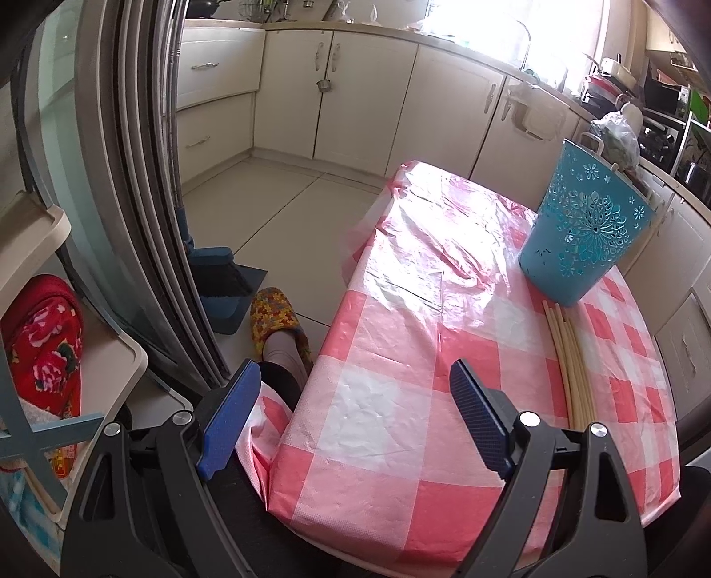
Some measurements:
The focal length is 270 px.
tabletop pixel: (400, 378)
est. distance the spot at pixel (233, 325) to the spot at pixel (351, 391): 0.541 m
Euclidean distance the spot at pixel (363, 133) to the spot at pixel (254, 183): 0.547 m
